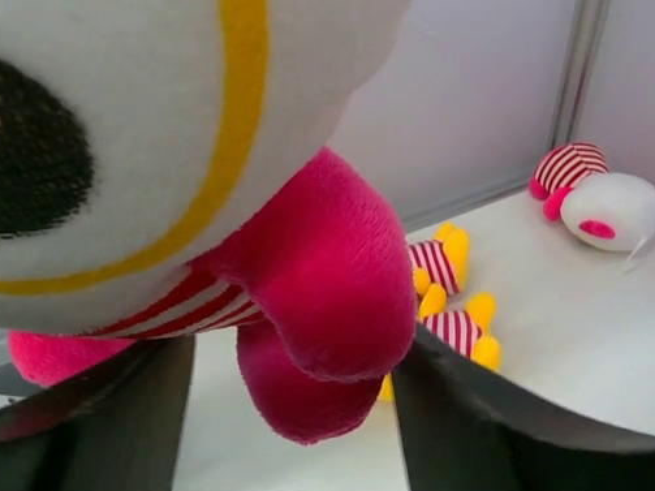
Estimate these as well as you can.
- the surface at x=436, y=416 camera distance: 10.2 cm
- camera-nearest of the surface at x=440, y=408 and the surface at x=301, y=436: the surface at x=440, y=408
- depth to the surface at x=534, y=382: 56.6 cm
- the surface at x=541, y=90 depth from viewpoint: 79.4 cm
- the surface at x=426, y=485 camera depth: 11.0 cm
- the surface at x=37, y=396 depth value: 8.4 cm
